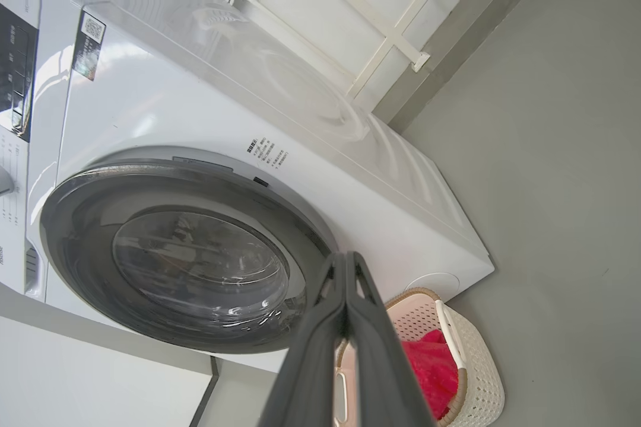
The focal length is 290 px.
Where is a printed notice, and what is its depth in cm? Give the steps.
Pixel: (271, 155)
Edge pixels: (252, 142), (283, 162)
Apparent size = √((283 − 252)² + (162 − 142)²) = 37 px
Real size ≈ 4.5 cm
Distance from the camera = focal length × real size ÷ apparent size = 290 × 4.5 ÷ 37 = 35.3 cm
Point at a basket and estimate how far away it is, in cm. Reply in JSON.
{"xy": [419, 312], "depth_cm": 52.3}
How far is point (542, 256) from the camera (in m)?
0.47
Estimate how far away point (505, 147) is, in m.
0.65
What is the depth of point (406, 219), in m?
0.43
